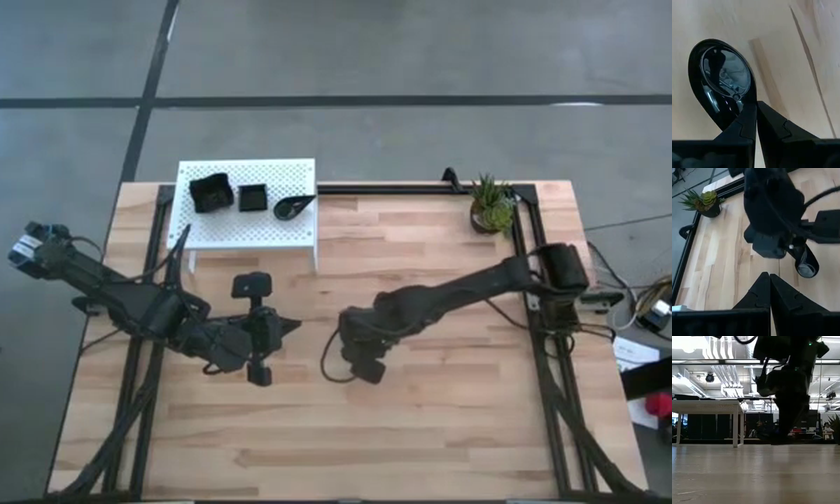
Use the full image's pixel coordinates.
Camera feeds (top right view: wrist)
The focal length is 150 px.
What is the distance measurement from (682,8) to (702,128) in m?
0.114

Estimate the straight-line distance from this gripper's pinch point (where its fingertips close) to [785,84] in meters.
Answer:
0.040

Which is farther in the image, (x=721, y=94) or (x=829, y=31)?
(x=829, y=31)

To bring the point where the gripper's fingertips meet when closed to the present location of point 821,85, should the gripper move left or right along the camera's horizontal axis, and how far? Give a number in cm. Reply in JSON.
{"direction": "right", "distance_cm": 5.4}

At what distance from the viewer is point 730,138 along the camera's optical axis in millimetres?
58

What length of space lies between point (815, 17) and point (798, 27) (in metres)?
0.016

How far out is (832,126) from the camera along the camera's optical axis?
14.0 centimetres

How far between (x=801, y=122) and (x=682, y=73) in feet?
0.392

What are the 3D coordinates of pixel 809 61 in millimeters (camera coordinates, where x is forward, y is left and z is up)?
(135, -46, 20)

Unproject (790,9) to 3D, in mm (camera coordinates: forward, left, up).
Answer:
(131, -30, 64)

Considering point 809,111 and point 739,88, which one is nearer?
point 739,88

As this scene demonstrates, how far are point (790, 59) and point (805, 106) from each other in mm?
44

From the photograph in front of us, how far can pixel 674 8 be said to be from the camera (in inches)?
5.24

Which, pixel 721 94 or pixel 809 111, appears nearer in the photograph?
pixel 721 94

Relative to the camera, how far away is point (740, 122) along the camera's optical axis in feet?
0.233

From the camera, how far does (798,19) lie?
0.432ft

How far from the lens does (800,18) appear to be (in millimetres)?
132

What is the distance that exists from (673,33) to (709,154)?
13.7cm

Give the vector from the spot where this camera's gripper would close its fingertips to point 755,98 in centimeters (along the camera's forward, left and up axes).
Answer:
(0.2, 0.3, 0.7)

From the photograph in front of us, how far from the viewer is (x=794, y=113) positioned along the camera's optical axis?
0.458 feet

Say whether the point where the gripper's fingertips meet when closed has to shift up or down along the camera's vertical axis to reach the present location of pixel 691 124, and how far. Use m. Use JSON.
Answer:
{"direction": "down", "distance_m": 0.022}

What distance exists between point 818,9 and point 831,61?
46 mm

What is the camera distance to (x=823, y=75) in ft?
0.445

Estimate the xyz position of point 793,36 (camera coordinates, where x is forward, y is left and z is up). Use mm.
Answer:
(133, -33, 41)

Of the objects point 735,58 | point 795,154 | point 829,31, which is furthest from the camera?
point 829,31

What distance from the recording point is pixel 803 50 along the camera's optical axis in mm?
134

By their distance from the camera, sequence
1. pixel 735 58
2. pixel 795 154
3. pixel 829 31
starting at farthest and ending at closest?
pixel 829 31
pixel 735 58
pixel 795 154
